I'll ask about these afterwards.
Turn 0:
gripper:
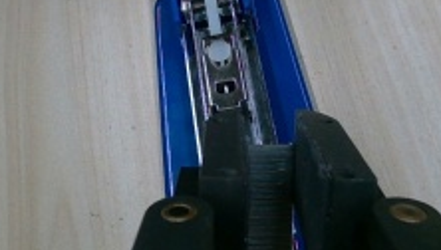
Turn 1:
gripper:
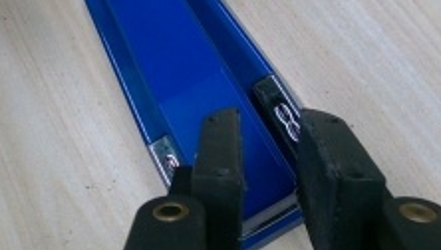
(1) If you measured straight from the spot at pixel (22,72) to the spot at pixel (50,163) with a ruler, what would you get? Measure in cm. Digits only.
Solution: 4.6
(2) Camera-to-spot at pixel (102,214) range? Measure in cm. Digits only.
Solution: 16.9
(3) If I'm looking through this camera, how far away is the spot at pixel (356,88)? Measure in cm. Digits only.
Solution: 16.6
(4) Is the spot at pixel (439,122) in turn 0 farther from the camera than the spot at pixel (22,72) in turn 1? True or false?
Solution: false
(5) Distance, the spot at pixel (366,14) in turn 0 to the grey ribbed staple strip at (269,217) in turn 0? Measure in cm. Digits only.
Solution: 10.4
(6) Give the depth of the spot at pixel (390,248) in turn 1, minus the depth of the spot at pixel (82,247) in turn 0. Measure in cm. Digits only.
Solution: -9.0
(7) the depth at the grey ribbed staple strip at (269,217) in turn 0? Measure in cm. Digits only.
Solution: 9.8
